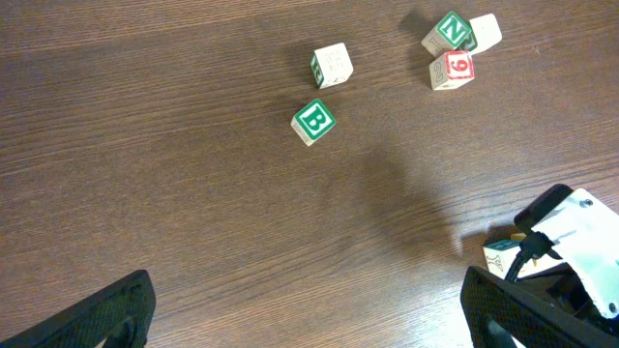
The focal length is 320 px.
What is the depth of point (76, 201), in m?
0.283
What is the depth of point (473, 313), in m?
0.088
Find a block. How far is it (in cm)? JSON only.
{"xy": [332, 64], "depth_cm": 29.7}
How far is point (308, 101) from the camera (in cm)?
32.3
